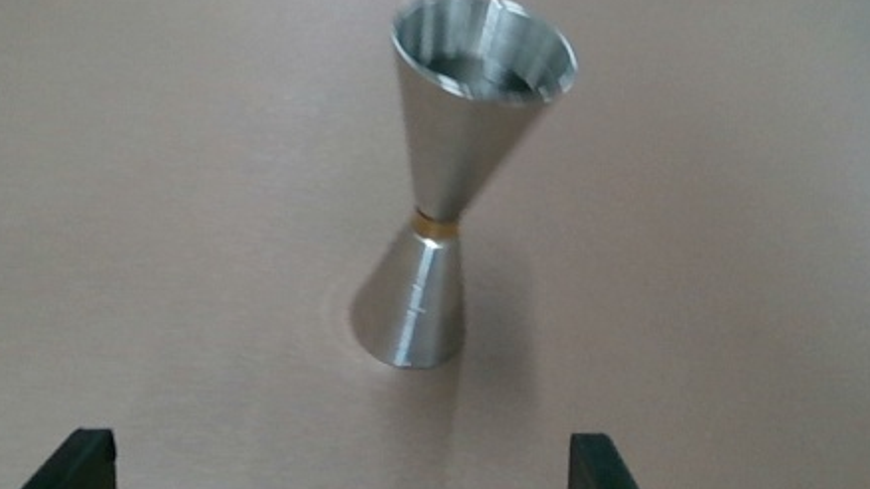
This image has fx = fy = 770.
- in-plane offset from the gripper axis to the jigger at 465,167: 2.9cm right, then 5.6cm up
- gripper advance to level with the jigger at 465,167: 4.0cm
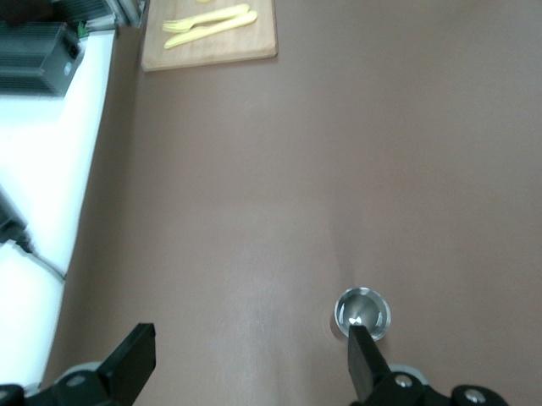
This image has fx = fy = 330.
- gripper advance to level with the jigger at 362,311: 22.0cm
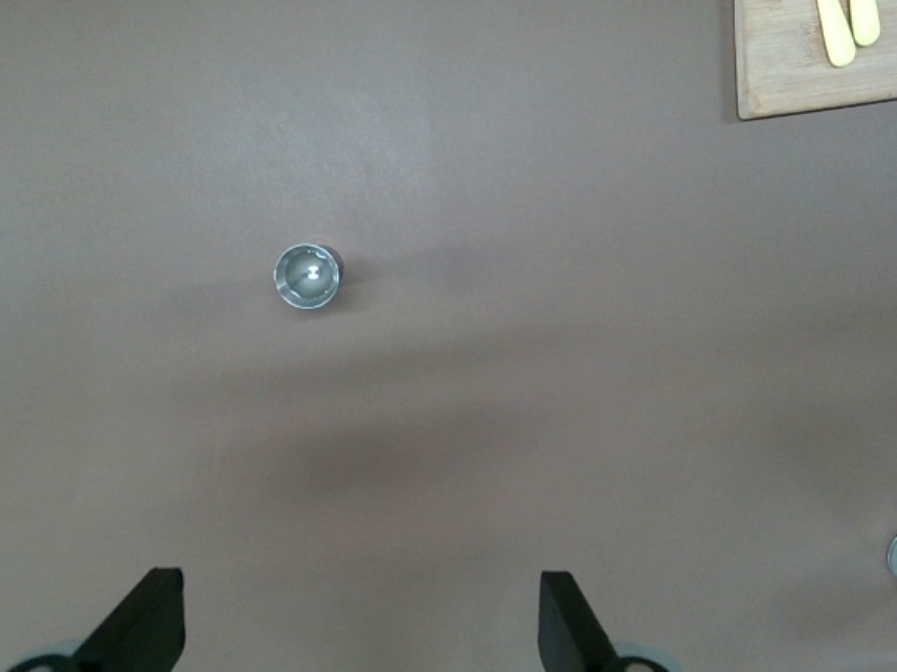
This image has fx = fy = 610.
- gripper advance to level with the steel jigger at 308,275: 37.5cm
